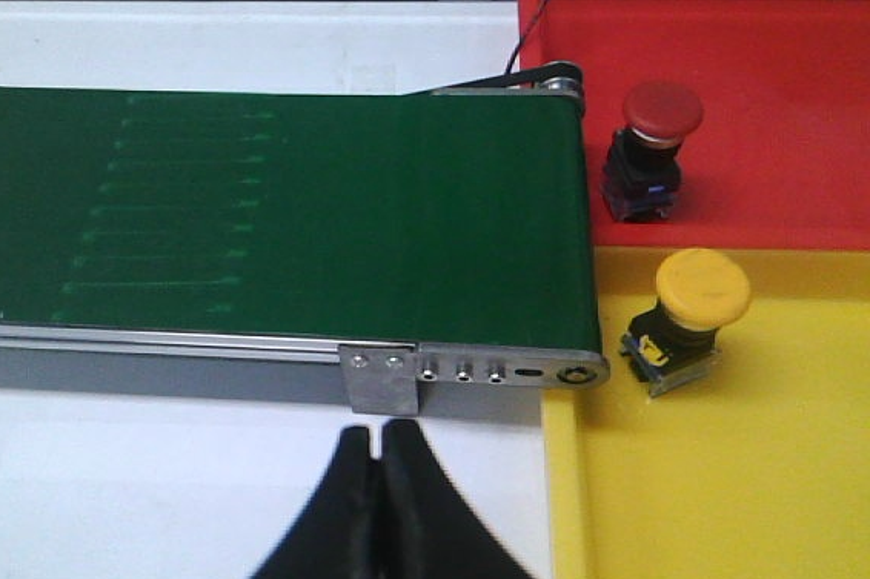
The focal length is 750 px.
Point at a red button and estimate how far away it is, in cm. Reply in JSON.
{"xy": [663, 109], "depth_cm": 37.5}
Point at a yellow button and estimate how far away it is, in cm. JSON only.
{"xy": [704, 289], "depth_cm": 31.7}
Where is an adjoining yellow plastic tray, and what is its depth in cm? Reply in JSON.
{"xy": [710, 501], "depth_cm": 34.3}
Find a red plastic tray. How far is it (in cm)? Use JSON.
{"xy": [758, 23], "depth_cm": 51.7}
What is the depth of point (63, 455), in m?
0.376
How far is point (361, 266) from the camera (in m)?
0.344
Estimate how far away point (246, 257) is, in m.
0.350
